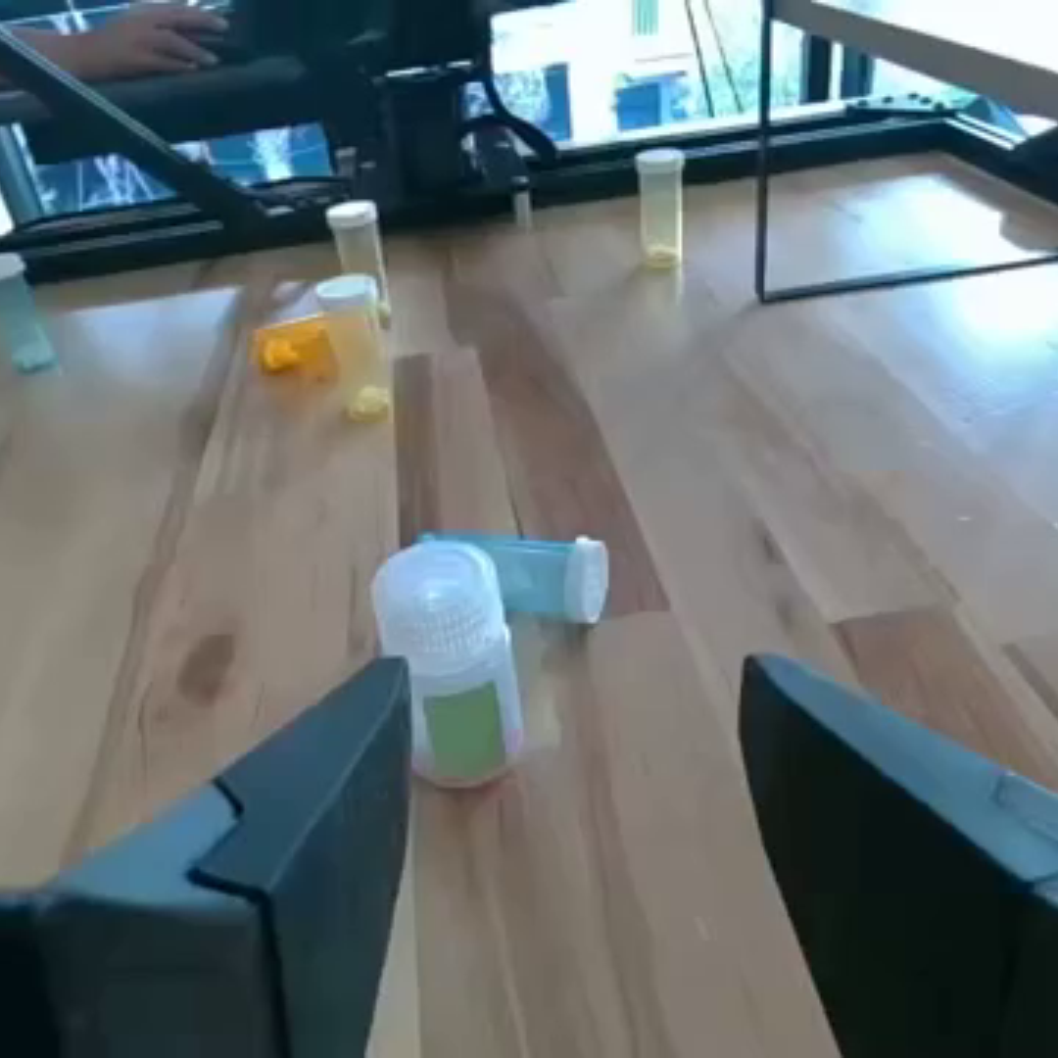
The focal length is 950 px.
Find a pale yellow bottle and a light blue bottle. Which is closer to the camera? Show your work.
Pale yellow bottle: pixel (348, 295), depth ≈ 40.8 cm
Light blue bottle: pixel (551, 571), depth ≈ 30.2 cm
Compare the depths: 30.2 < 40.8
Closer: light blue bottle
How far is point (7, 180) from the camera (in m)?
0.705
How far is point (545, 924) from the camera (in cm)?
22.2
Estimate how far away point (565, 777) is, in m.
0.257
